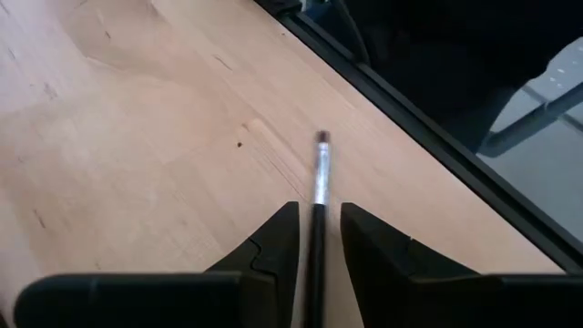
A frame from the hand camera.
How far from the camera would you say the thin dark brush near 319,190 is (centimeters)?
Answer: approx. 12 cm
